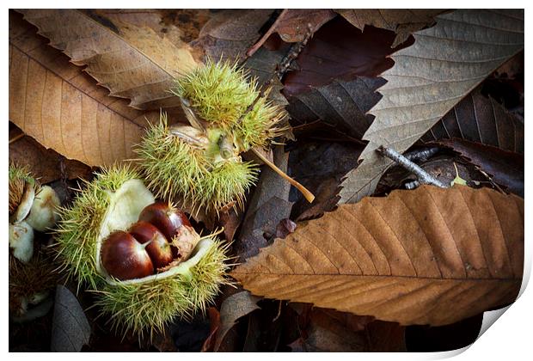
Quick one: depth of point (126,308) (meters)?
0.395 m.
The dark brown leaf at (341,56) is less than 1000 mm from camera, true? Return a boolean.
True
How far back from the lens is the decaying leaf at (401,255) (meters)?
0.388 m.
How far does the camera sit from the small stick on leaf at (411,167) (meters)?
0.413 m.
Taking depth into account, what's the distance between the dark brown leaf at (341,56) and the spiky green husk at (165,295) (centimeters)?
13.8 cm.
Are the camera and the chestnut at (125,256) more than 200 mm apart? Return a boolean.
True
